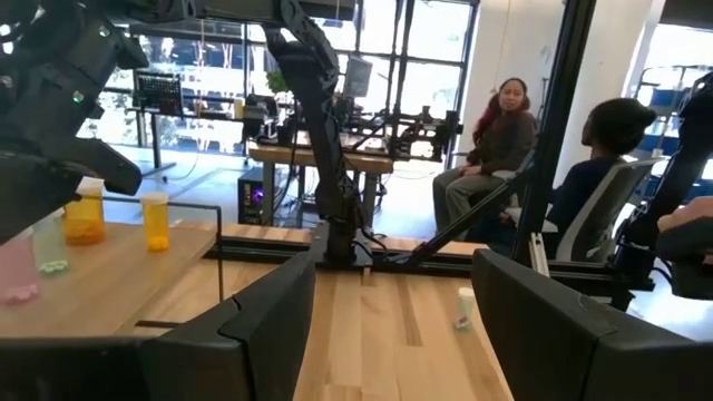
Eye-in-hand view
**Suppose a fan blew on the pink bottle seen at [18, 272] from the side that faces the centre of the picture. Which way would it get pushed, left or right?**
left

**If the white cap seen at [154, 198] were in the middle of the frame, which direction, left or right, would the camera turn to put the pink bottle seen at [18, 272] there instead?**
left

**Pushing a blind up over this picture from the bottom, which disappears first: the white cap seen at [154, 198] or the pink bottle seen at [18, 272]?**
the pink bottle

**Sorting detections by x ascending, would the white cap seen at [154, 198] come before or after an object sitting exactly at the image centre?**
before

